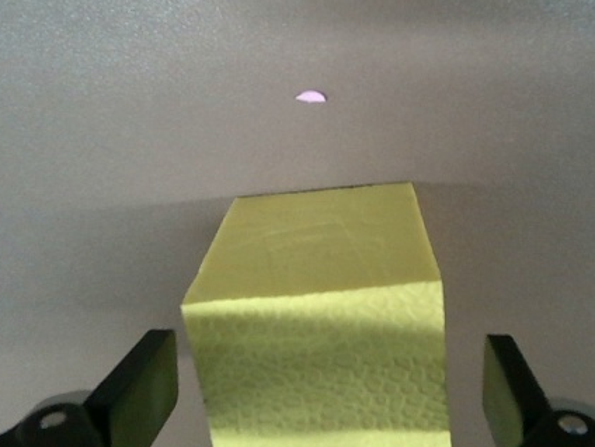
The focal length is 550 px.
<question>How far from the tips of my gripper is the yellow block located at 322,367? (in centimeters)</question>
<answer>3.8</answer>
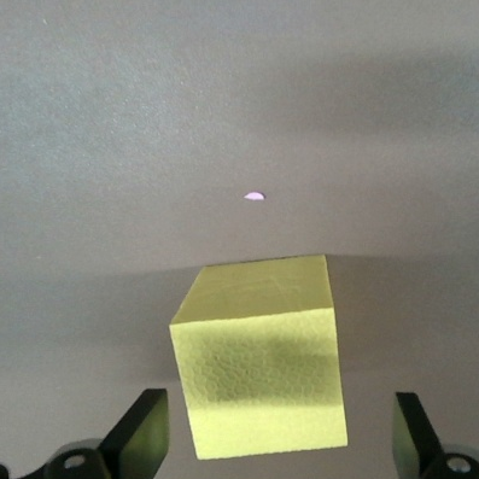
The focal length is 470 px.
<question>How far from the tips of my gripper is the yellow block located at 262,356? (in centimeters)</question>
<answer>2.4</answer>
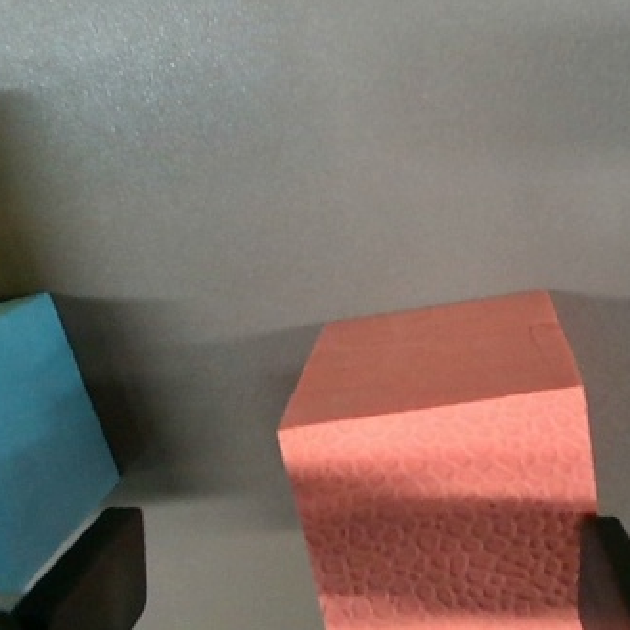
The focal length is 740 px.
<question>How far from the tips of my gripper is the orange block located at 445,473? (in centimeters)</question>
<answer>3.6</answer>
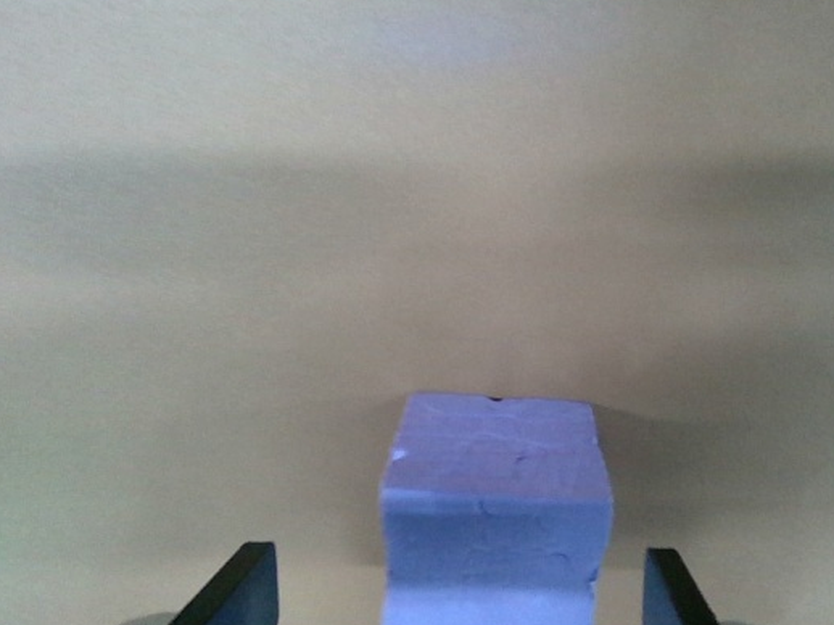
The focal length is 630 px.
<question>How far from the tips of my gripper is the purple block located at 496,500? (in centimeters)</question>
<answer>2.7</answer>
